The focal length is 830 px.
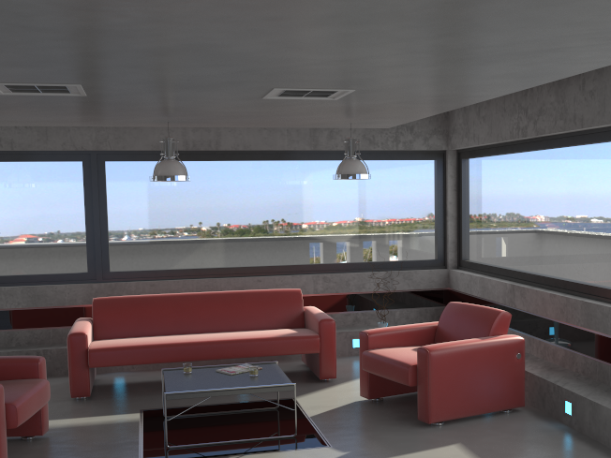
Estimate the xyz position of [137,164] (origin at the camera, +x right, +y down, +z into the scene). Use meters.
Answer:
(-1.92, -0.74, 9.79)

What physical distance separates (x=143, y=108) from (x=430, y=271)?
4747 millimetres

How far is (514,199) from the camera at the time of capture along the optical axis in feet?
29.1

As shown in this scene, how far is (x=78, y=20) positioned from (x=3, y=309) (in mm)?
6647

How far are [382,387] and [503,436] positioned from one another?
1.51 meters

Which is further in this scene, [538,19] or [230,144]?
[230,144]

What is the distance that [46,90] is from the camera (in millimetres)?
5846

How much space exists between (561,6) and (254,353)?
18.5 ft

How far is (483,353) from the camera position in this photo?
6.87 meters

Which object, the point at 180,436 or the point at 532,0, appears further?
the point at 180,436

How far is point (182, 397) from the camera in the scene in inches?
252

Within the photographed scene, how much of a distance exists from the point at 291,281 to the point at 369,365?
2.84 metres

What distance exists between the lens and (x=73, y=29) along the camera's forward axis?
3.67 m

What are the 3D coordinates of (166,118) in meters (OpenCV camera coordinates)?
(-1.26, -1.00, 7.77)

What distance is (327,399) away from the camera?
306 inches

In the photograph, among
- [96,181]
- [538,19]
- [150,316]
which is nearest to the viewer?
[538,19]

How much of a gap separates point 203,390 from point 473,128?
473 cm

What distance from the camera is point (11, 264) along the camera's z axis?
9.57 meters

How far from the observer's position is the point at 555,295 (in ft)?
25.0

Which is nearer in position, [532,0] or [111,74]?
[532,0]

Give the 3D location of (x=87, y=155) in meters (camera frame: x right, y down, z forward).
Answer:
(-2.44, -0.81, 9.63)

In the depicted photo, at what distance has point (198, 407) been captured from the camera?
301 inches

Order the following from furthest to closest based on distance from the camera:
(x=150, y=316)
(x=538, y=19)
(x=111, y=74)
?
(x=150, y=316) > (x=111, y=74) > (x=538, y=19)
